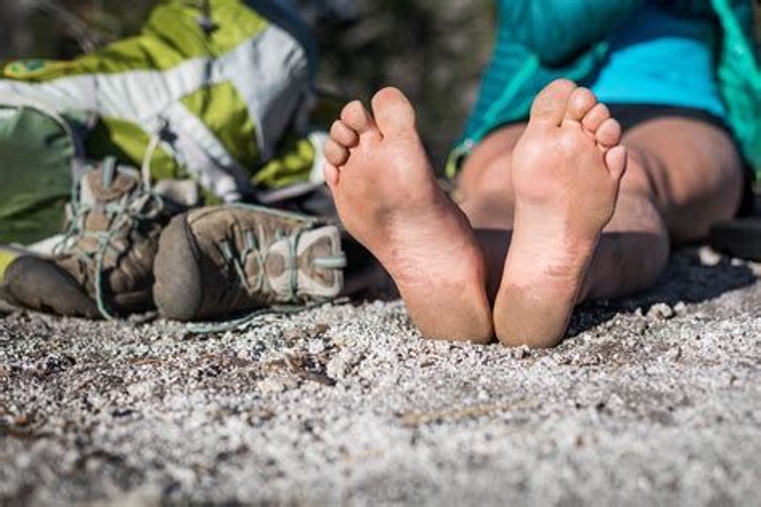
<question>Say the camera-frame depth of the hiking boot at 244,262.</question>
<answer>4.8 ft</answer>
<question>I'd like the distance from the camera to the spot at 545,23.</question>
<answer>5.5 ft</answer>
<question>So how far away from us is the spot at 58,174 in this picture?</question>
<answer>5.1 ft</answer>
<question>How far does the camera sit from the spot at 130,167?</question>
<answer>5.2 ft</answer>
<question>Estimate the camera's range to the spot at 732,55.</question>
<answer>5.7 ft</answer>
